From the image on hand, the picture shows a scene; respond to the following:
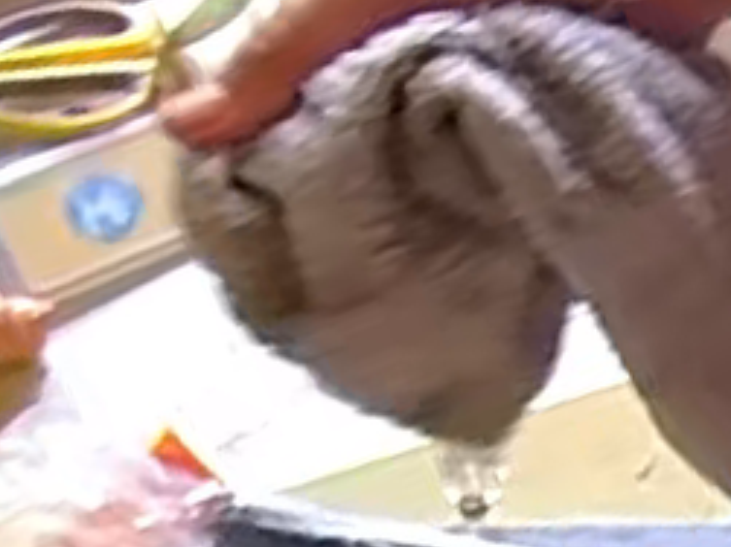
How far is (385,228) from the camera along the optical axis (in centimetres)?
35.2

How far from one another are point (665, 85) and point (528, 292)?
0.167ft

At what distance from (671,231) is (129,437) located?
396 millimetres

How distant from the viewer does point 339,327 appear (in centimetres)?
36.6

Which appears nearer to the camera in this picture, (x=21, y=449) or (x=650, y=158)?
(x=650, y=158)

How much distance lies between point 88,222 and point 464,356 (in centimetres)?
44.1

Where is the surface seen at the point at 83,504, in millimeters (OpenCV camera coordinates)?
(-96, 79, 613)

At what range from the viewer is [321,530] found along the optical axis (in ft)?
2.072

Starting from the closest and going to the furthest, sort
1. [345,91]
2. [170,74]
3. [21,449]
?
[345,91] → [21,449] → [170,74]

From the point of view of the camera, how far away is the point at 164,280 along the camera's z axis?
0.773 m

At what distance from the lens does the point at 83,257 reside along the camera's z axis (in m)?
0.777

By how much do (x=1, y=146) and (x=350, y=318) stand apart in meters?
0.499

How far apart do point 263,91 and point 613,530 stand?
0.328 m

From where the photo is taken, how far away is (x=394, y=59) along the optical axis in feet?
1.155

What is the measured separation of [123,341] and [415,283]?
1.350 ft

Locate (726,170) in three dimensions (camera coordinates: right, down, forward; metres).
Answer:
(0.075, -0.021, 0.371)

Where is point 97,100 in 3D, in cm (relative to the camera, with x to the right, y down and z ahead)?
(-12.3, -7.9, 83.3)

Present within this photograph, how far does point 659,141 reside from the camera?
359mm

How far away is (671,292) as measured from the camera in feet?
1.213

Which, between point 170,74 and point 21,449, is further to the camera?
point 170,74

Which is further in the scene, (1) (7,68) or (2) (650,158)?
(1) (7,68)

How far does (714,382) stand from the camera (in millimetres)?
390

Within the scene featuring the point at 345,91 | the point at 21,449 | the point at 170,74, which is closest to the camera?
the point at 345,91
